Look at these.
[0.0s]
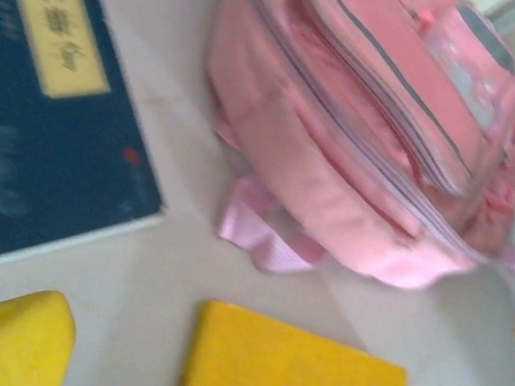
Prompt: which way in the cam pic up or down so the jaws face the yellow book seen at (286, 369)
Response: Down.

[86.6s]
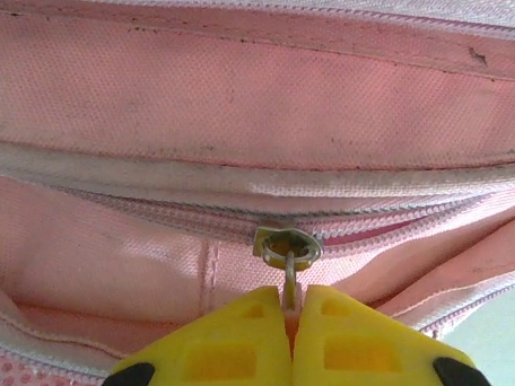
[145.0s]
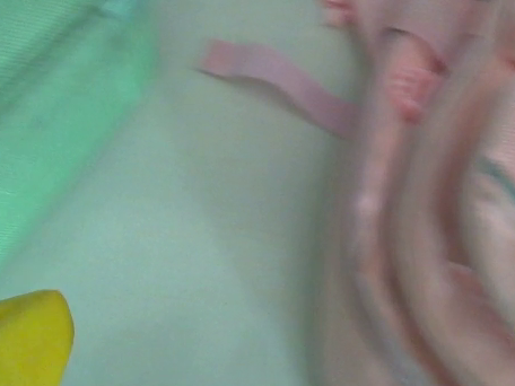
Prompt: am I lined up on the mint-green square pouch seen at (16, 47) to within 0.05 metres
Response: No.

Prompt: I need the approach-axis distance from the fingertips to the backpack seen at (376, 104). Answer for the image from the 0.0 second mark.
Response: 0.226 metres or so.

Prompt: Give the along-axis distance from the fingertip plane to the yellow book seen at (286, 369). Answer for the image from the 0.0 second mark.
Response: 0.093 metres in the pointing direction.

